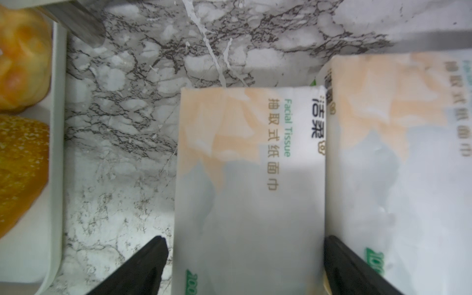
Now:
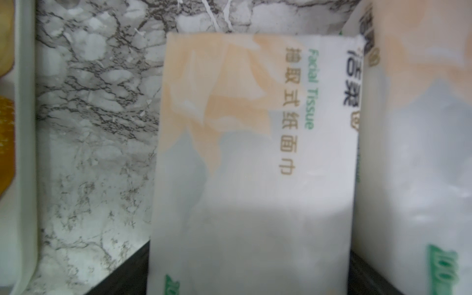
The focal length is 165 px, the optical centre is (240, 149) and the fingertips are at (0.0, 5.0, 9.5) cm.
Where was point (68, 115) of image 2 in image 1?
[91, 136]
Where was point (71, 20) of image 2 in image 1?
[96, 57]
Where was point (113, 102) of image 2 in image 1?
[130, 126]
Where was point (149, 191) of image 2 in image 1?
[158, 202]
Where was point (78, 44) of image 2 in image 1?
[102, 77]
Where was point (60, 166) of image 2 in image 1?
[82, 179]
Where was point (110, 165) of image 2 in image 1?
[126, 179]
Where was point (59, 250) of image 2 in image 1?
[79, 251]
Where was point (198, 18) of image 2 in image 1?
[202, 59]
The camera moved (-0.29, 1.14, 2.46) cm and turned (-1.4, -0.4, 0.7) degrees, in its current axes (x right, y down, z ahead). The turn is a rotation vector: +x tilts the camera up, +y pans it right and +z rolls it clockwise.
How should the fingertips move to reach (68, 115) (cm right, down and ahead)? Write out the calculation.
Match in image 1: (91, 136)
Lens distortion: small
Corrected for the turn = (91, 136) rotated by (1.4, 0.4, -0.7) degrees = (93, 134)
Disparity in x = 93 - 68 = 25 px
Pixels from centre = 93 - 240 = -147 px
Depth = (focal length * move right - pixels from centre * move ahead) / disparity = (165 * (-0.29) - (-147) * 2.46) / 25 = (-47.85 - (-361.62)) / 25 = 313.77 / 25 = 12.6 cm
Right of the camera: about -13.2 cm
Down from the camera: about -2.4 cm
Offset = (right, down, depth) - fingertips = (-13.2, -2.4, 12.6) - (0.0, 5.0, 9.5) = (-13.2, -7.4, 3.1) cm
Would the fingertips close on that exact spot? no
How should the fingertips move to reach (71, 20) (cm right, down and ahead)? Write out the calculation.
Match in image 1: (96, 57)
Lens distortion: small
Corrected for the turn = (96, 57) rotated by (1.4, 0.4, -0.7) degrees = (95, 54)
Disparity in y = 54 - 20 = 34 px
Pixels from centre = 54 - 149 = -95 px
Depth = (focal length * move down - pixels from centre * move ahead) / disparity = (165 * 1.14 - (-95) * 2.46) / 34 = (188.1 - (-233.7)) / 34 = 421.8 / 34 = 12.4 cm
Right of the camera: about -12.7 cm
Down from the camera: about -9.1 cm
Offset = (right, down, depth) - fingertips = (-12.7, -9.1, 12.4) - (0.0, 5.0, 9.5) = (-12.7, -14.1, 2.9) cm
Would the fingertips close on that exact spot? no
